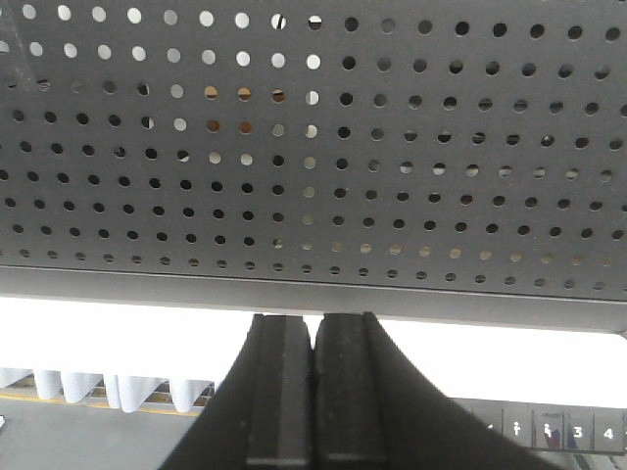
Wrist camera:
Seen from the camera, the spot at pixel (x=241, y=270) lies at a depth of 270 millimetres.
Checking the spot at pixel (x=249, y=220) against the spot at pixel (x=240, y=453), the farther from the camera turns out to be the spot at pixel (x=249, y=220).
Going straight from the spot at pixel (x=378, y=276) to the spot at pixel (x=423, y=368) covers 53 millimetres.
